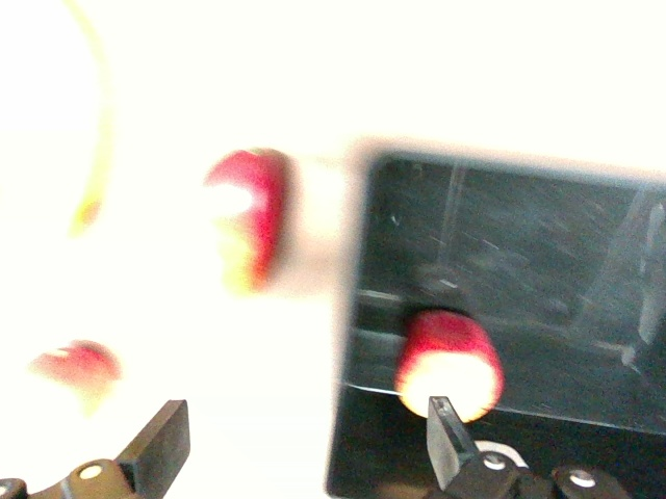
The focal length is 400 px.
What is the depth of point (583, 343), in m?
0.309
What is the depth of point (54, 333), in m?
0.369
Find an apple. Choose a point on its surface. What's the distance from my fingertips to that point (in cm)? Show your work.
Where the fingertips would meet: at (310, 406), depth ≈ 16.4 cm
Apple: at (246, 184), depth ≈ 23.9 cm
Ahead = object depth - fingertip depth = 23.9 - 16.4 = 7.5 cm
Right of the fingertips ≈ -4.3 cm
Down from the fingertips ≈ -10.4 cm
Straight-line distance = √(ahead² + right² + down²) = √(7.5² + (-4.3)² + (-10.4)²) = 13.5 cm
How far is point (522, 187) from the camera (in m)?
0.264
